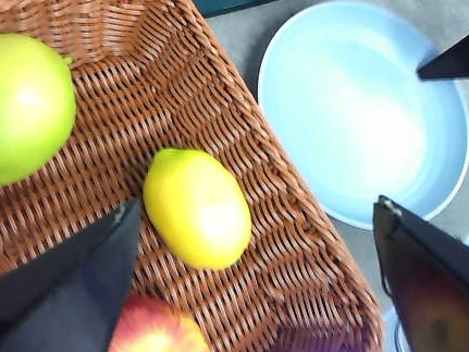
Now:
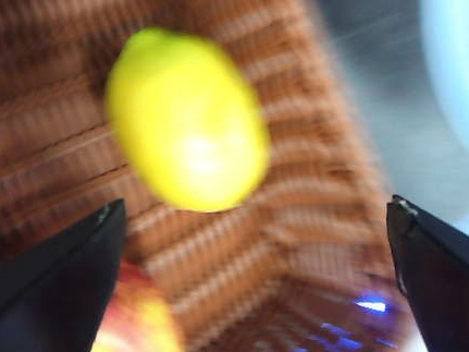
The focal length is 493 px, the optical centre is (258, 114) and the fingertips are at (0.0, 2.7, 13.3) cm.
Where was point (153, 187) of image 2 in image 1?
[180, 249]
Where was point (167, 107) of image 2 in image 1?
[185, 190]
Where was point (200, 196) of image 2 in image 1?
[214, 250]
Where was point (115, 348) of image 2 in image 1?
[168, 342]
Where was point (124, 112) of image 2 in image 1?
[157, 198]
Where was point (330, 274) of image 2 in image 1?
[314, 315]
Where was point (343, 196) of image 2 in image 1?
[317, 247]
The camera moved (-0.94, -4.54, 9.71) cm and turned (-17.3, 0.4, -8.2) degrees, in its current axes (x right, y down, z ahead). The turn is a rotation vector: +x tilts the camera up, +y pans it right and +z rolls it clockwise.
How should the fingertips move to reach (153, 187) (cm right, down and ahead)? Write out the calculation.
Same point in image 1: (180, 249)
Lens distortion: small
Corrected for the turn = (180, 249) rotated by (17.3, -0.4, 8.2) degrees = (172, 85)
Parallax in y = 85 - 187 = -102 px
Pixels from centre = 85 - 114 = -29 px
Depth = (focal length × move down - pixels from centre × move ahead) / parallax = (493 × (-4.54) - (-29) × 9.71) / (-102) = (-2238.22 - (-281.59)) / (-102) = -1956.63 / (-102) = 19.2 cm
Right of the camera = (x - centre x) × depth / focal length = (153 - 258) × 19.2 / 493 = -4.1 cm
Down from the camera = (y - centre y) × depth / focal length = (187 - 114) × 19.2 / 493 = 2.8 cm
Offset = (right, down, depth) - fingertips = (-4.1, 2.8, 19.2) - (0.0, 2.7, 13.3) = (-4.1, 0.1, 5.9) cm
Between the fingers? no
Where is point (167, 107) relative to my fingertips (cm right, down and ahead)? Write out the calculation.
Same point in image 1: (185, 190)
Lens distortion: small
Corrected for the turn = (185, 190) rotated by (17.3, -0.4, 8.2) degrees = (182, 29)
Parallax in y = 29 - 107 = -78 px
Pixels from centre = 29 - 114 = -85 px
Depth = (focal length × move down - pixels from centre × move ahead) / parallax = (493 × (-4.54) - (-85) × 9.71) / (-78) = (-2238.22 - (-825.35)) / (-78) = -1412.87 / (-78) = 18.1 cm
Right of the camera = (x - centre x) × depth / focal length = (167 - 258) × 18.1 / 493 = -3.3 cm
Down from the camera = (y - centre y) × depth / focal length = (107 - 114) × 18.1 / 493 = -0.3 cm
Offset = (right, down, depth) - fingertips = (-3.3, -0.3, 18.1) - (0.0, 2.7, 13.3) = (-3.3, -3.0, 4.8) cm
Between the fingers? no
